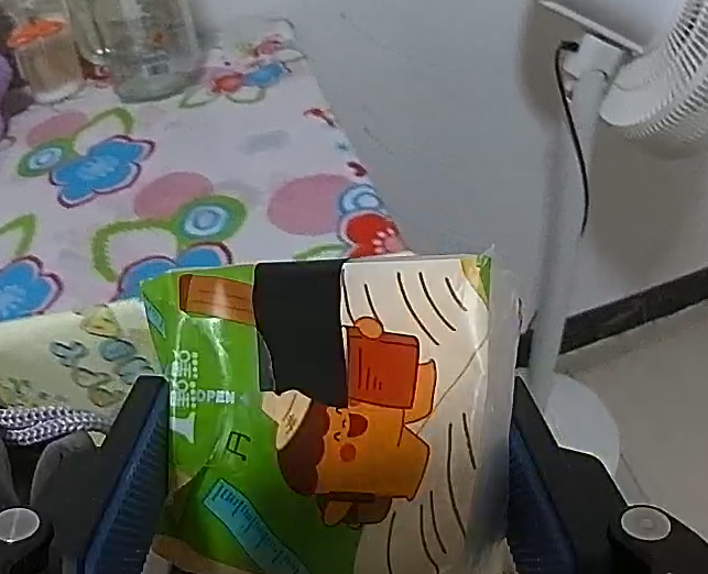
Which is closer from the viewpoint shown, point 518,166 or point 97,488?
point 97,488

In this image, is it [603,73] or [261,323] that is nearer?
[261,323]

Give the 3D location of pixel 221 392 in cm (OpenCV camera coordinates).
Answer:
(-2.2, 1.8, 11.3)

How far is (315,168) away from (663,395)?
0.925 meters

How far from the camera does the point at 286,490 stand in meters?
0.104

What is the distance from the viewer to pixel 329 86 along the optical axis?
0.733 m

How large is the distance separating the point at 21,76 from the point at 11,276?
0.299m

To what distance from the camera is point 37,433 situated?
0.124 m

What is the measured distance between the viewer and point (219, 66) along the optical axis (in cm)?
57.9

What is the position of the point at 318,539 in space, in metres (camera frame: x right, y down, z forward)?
(-0.005, 0.039, 0.100)

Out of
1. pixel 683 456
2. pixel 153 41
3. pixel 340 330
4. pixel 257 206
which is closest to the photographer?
pixel 340 330

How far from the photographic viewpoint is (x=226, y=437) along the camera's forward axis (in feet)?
0.362

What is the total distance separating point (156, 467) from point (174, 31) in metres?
0.489

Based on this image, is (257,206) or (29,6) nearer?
(257,206)

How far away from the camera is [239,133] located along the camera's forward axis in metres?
0.481

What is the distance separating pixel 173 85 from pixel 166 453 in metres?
0.487

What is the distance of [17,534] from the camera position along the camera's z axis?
74mm

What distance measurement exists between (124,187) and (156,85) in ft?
0.440

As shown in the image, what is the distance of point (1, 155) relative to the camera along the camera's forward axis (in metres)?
0.515

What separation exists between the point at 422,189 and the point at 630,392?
57.5 centimetres

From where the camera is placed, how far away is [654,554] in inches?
2.82

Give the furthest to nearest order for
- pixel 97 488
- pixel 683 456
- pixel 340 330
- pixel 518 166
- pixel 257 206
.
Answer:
1. pixel 683 456
2. pixel 518 166
3. pixel 257 206
4. pixel 340 330
5. pixel 97 488

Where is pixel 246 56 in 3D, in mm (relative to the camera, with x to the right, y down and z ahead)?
(-98, -210, 591)
